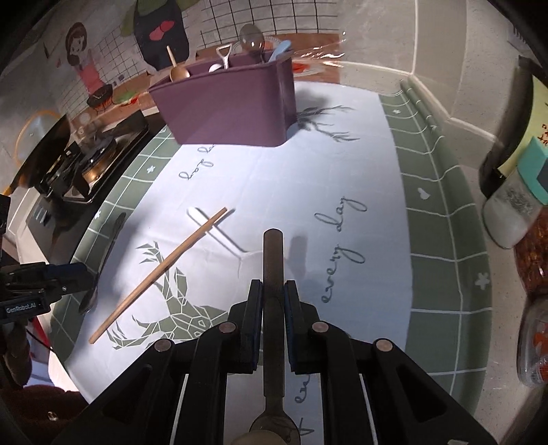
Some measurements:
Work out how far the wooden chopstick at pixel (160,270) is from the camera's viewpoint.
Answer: 6.7 inches
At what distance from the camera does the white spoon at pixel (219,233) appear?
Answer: 7.2 inches
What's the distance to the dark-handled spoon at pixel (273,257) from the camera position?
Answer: 4.9 inches
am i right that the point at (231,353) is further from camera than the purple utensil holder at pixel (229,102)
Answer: nope
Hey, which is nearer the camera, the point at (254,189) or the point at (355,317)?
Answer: the point at (355,317)
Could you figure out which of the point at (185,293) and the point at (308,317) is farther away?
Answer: the point at (185,293)
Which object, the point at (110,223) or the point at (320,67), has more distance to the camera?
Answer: the point at (320,67)
